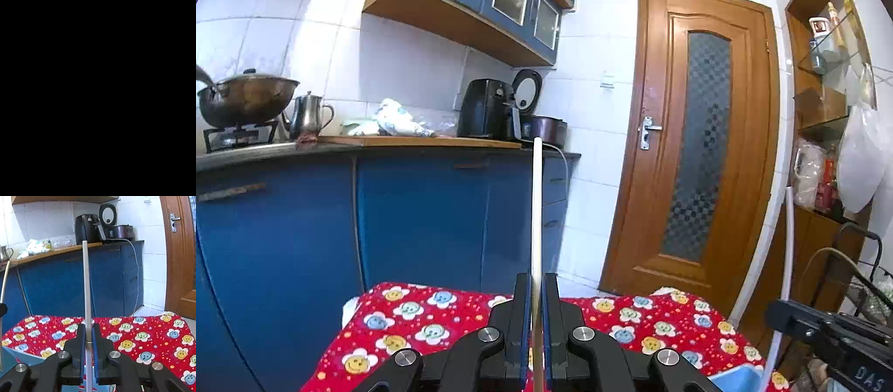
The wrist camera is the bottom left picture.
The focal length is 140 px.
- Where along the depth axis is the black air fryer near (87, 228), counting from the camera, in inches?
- Its depth is about 43.1 in.
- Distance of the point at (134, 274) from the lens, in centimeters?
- Maybe 137.9 cm.
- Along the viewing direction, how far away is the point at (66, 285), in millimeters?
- Maybe 842 mm.
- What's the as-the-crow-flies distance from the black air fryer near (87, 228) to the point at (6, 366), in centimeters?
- 114.8 cm
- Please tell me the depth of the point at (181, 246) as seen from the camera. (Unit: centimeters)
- The depth is 106.7 cm.
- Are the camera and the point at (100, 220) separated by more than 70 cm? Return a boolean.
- true
